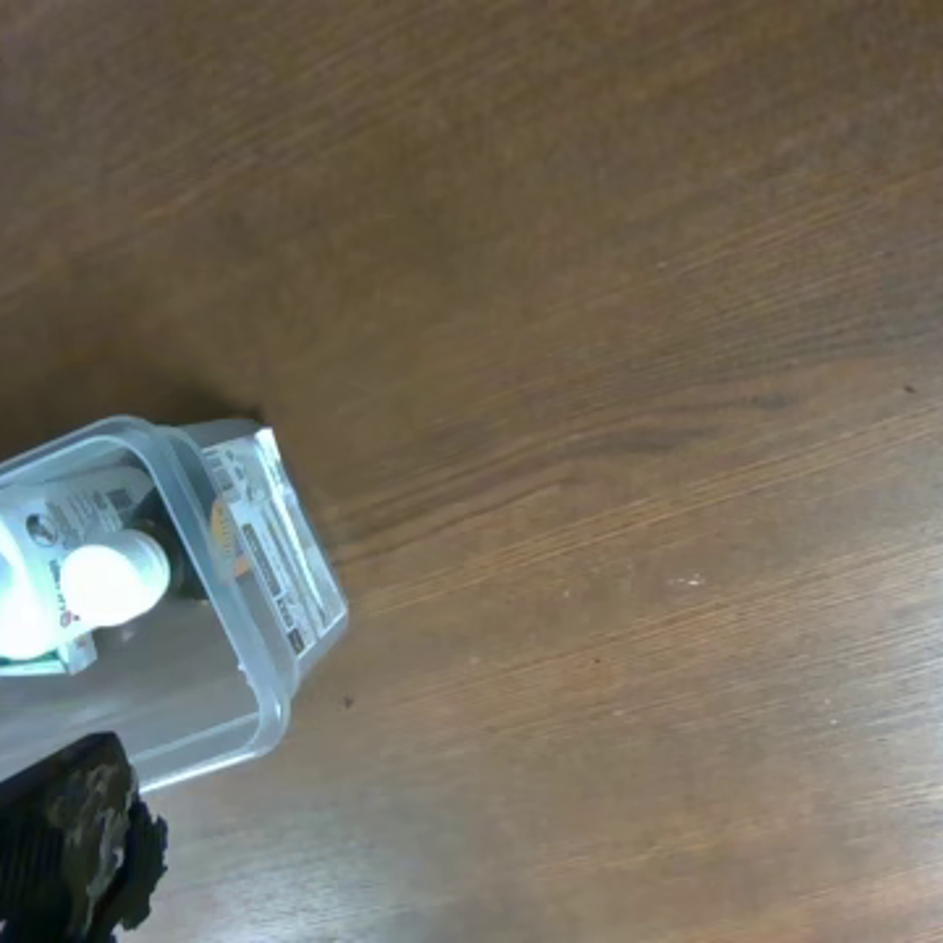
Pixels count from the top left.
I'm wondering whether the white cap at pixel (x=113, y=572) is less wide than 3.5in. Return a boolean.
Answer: true
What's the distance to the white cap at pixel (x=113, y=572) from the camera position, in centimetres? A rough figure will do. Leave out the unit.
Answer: 29
